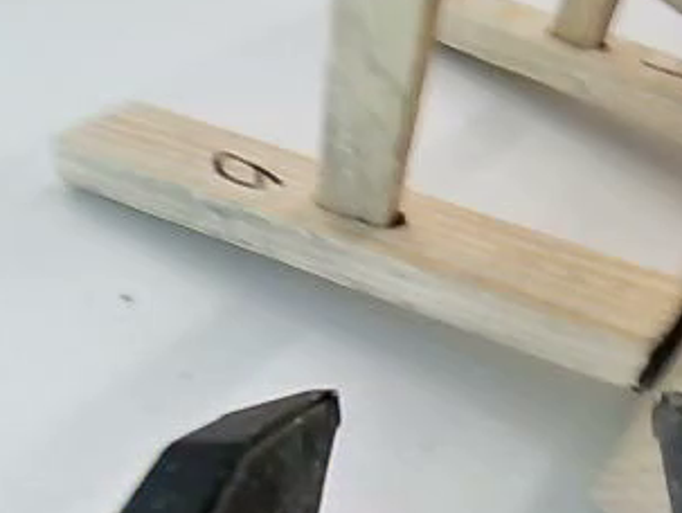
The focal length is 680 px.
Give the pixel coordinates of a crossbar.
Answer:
(383, 23)

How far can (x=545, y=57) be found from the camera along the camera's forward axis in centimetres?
31.8

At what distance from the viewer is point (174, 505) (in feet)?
0.216

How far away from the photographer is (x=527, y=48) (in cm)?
32.2

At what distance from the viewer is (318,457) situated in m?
0.092
